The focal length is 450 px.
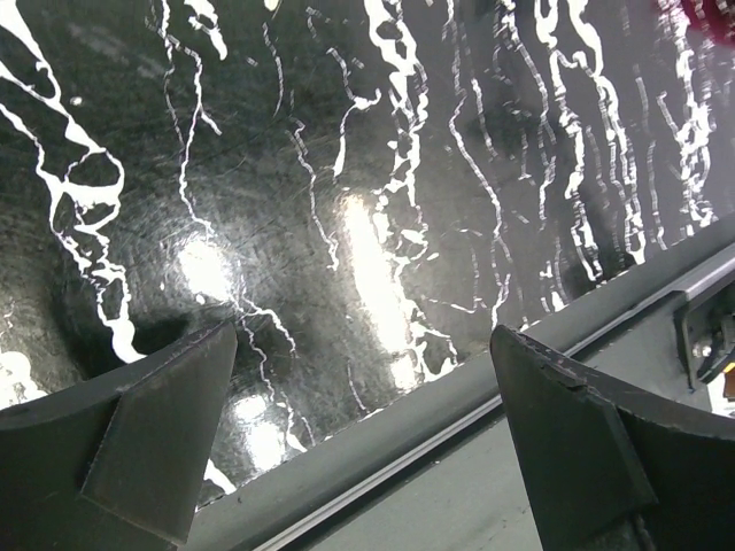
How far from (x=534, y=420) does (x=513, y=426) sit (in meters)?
0.02

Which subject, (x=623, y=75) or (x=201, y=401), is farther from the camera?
(x=623, y=75)

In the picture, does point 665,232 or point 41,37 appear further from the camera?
point 665,232

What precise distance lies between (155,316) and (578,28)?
32.3cm

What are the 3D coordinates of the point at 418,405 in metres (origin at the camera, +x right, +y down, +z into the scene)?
(0.028, 0.072, 0.255)

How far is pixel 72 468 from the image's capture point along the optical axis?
0.07 metres

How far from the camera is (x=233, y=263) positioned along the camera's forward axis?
18.7 cm

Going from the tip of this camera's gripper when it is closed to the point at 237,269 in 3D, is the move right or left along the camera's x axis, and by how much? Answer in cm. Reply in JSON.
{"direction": "left", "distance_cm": 5.4}

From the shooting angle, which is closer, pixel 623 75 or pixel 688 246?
pixel 623 75

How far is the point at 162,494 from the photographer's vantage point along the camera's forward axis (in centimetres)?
9.9

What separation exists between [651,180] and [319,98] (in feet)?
0.95

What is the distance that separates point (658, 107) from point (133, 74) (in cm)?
38.1

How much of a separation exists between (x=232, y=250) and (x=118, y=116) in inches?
2.54

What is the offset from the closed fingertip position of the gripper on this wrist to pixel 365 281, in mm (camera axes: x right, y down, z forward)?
(0, -18, 71)

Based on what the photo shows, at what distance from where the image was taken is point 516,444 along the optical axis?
0.13 metres

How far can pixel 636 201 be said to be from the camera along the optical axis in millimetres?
343

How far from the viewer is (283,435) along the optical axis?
19.8 cm

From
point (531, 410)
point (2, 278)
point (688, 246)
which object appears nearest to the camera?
point (531, 410)

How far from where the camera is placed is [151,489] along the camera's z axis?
9.3 cm

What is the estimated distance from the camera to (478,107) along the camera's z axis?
25.8cm

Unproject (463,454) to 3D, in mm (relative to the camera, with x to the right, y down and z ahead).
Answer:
(53, 99, 252)

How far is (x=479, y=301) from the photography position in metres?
0.26

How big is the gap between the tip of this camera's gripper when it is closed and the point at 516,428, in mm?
54

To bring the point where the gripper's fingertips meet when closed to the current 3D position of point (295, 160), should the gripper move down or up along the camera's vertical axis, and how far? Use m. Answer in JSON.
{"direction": "up", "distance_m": 0.073}

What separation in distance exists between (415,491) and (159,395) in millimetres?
178

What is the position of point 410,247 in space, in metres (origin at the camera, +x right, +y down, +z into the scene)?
(0.021, -0.017, 0.234)

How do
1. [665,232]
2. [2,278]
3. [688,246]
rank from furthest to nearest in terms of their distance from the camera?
1. [688,246]
2. [665,232]
3. [2,278]
